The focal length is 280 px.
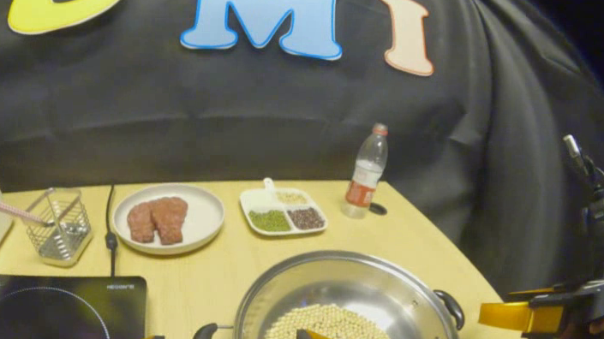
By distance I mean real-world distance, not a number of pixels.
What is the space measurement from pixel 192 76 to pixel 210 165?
0.823ft

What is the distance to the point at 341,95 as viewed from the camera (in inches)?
26.77

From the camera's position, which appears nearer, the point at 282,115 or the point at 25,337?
the point at 25,337

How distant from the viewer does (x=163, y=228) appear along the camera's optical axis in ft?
1.36

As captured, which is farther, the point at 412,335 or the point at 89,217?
the point at 89,217

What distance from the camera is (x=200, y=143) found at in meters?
0.61

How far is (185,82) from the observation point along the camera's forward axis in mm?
543

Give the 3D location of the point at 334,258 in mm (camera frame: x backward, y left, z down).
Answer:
(-352, -48, 132)

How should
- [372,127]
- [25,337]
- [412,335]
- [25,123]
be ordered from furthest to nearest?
[372,127] > [25,123] > [412,335] > [25,337]

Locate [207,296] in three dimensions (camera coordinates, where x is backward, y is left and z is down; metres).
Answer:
(-0.323, 0.124, 0.199)

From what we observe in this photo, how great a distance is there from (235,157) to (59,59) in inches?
20.05

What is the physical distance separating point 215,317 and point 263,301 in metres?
0.08

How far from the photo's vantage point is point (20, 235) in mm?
311

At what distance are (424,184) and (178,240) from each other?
2.655ft

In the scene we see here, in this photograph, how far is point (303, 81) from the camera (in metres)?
0.64

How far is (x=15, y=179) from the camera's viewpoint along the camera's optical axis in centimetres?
41.3

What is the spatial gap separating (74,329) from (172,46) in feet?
1.98

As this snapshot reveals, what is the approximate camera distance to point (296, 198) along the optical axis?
2.015ft

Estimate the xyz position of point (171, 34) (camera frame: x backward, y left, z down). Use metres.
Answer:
(-0.480, 0.244, -0.348)

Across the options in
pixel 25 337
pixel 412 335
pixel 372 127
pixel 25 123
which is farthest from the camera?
pixel 372 127

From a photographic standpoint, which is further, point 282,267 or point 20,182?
point 20,182

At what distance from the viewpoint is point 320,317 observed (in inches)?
12.30

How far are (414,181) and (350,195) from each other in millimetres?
397
